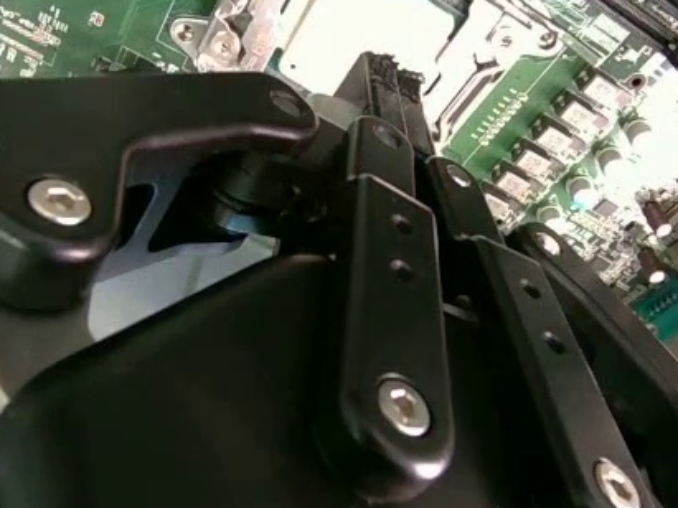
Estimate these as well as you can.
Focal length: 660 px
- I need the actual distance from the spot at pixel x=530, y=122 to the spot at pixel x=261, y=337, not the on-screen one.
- 6.4 in.
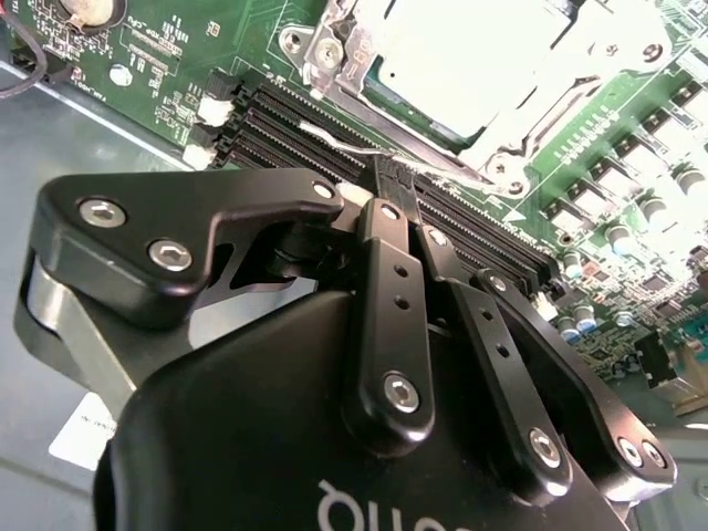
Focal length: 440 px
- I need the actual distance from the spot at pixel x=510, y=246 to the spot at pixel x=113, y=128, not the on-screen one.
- 6.5 in.
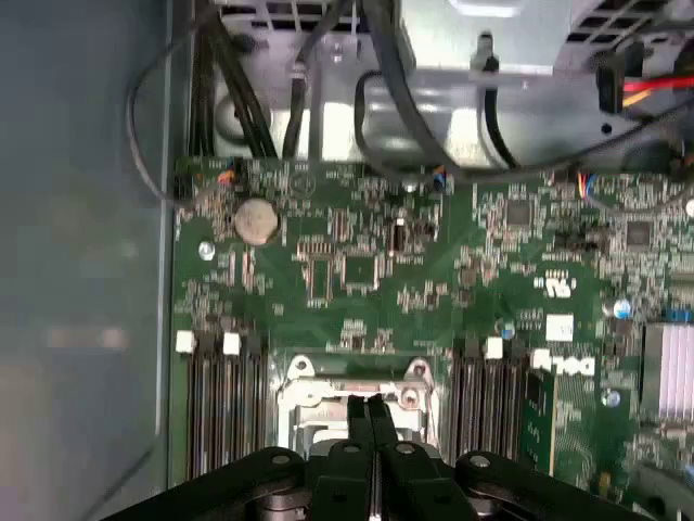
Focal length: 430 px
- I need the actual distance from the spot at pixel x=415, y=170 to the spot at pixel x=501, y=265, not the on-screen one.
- 2.4 in.
